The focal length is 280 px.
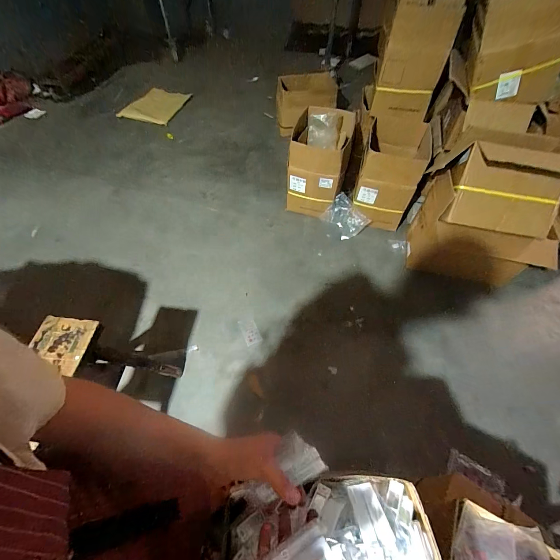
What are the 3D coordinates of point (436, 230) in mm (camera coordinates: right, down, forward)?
(738, -233, 1336)

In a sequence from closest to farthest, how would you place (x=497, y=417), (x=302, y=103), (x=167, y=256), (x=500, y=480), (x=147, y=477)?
(x=147, y=477) → (x=500, y=480) → (x=497, y=417) → (x=167, y=256) → (x=302, y=103)

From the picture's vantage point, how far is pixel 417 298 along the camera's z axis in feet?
5.064

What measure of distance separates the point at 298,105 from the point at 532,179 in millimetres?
1623

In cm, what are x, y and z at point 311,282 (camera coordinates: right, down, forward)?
(17.2, 1.1, 154.3)

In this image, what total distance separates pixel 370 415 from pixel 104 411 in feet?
3.524

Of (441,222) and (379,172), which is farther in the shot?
(379,172)

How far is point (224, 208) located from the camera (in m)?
1.949

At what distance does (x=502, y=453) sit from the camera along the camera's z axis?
1084 mm

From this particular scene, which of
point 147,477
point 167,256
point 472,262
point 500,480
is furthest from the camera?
point 167,256

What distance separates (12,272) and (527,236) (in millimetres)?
2444

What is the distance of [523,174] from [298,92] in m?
1.585

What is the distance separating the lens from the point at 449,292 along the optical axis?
1493 mm

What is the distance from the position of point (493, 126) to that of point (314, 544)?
1.696 metres

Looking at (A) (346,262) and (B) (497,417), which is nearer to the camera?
(B) (497,417)

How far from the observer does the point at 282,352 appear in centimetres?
132.3

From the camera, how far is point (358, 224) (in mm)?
1684

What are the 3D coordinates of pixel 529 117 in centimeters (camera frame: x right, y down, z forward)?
(110.6, -72.1, 126.1)

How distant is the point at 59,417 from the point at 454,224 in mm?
1462

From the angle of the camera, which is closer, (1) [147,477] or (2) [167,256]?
(1) [147,477]

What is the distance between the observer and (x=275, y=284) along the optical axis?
1546 mm

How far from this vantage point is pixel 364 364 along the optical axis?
1.301 meters

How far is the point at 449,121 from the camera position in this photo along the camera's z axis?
5.051ft
